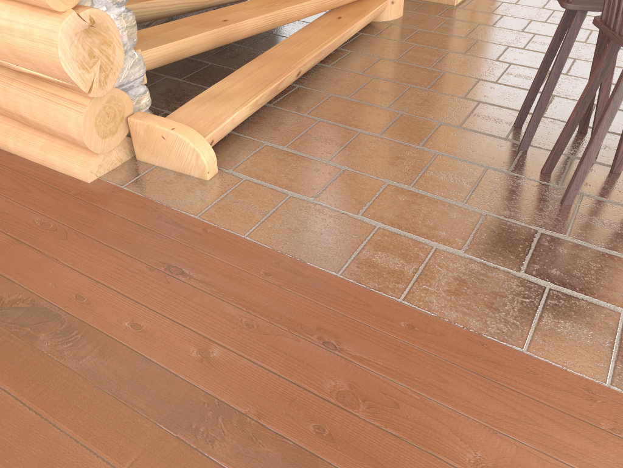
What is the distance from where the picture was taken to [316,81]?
159 inches

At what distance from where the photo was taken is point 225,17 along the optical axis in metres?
3.79

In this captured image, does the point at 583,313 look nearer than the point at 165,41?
Yes

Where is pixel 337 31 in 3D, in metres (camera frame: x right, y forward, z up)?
(0.21, 4.31, 1.61)

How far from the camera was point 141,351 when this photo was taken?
2071mm

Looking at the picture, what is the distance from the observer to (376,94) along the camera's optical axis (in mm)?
3872

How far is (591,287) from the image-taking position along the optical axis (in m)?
2.35

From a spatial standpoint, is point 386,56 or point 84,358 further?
point 386,56

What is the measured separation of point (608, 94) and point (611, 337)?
1525 mm

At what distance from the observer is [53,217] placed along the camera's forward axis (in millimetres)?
2721

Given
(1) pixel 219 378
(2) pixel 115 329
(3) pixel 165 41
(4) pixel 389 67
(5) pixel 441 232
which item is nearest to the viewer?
(1) pixel 219 378

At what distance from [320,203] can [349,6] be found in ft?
9.08

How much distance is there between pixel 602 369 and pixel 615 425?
0.23m

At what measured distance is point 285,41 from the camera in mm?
4142

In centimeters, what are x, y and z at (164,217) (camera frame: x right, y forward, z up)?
(-74, 272, 8)

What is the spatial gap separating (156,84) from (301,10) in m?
1.26

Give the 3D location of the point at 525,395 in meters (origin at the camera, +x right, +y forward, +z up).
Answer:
(0.77, 1.92, -0.58)

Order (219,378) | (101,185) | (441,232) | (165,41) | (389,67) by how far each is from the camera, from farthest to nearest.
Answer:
(389,67), (165,41), (101,185), (441,232), (219,378)

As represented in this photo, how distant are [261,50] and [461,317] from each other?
124 inches

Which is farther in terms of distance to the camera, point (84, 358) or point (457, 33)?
point (457, 33)

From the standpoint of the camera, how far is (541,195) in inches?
114

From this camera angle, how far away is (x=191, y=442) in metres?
1.78

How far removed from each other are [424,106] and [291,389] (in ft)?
7.99
